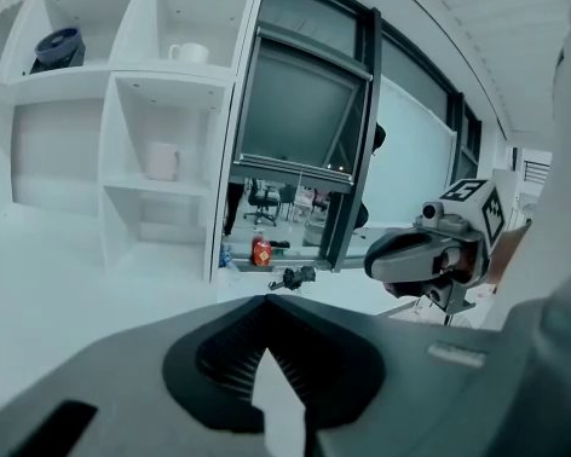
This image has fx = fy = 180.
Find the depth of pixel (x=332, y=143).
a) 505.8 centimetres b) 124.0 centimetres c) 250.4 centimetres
b

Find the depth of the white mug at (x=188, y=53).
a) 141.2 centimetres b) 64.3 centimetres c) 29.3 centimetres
c

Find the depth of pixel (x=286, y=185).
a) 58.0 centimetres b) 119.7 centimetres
b

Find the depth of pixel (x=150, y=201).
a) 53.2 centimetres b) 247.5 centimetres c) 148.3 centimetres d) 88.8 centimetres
a

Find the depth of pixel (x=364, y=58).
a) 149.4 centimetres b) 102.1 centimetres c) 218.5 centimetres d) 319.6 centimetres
b

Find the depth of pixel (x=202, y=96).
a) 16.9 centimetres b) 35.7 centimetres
b

